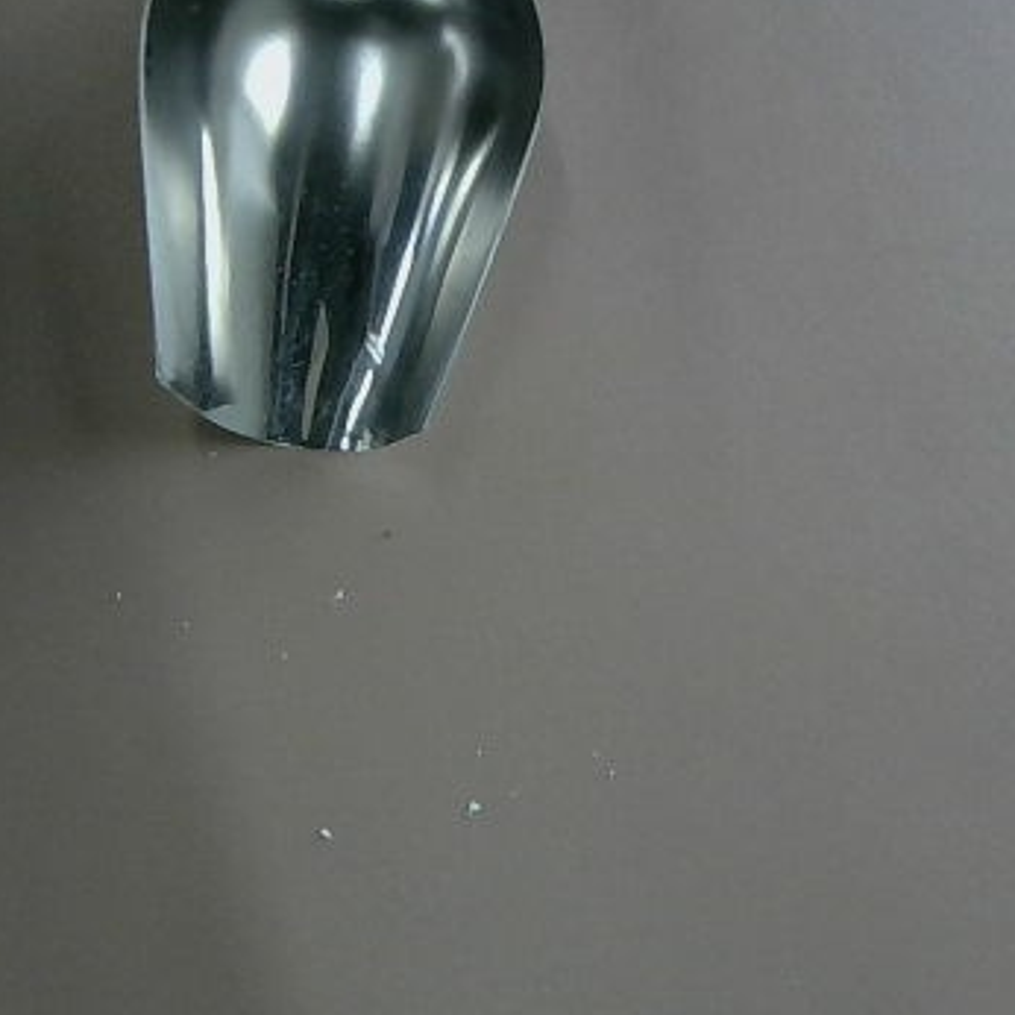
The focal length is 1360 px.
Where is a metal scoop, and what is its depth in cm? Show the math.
Position in the image: (341, 33)
Edges: (142, 52), (541, 52)
Size in pixels = 541 − 142 = 399 px
Real size ≈ 9.5 cm
Depth = focal length × real size / size in pixels = 1360 × 9.5 / 399 = 32.4 cm
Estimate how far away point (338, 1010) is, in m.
0.361
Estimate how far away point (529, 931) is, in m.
0.368
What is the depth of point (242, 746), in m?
0.359
